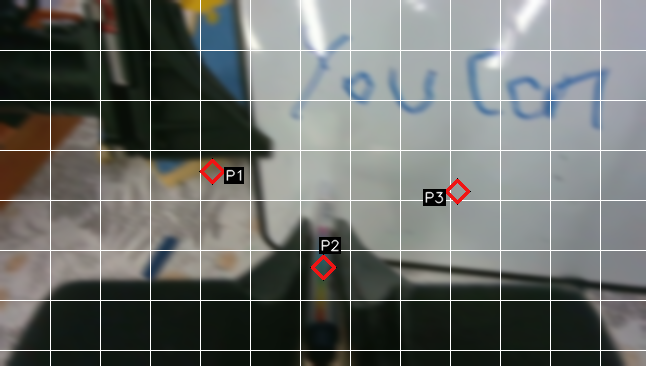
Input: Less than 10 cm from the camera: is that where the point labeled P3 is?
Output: nope
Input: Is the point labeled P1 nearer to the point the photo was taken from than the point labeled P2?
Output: nope
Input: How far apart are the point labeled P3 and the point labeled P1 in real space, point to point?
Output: 25.1 cm
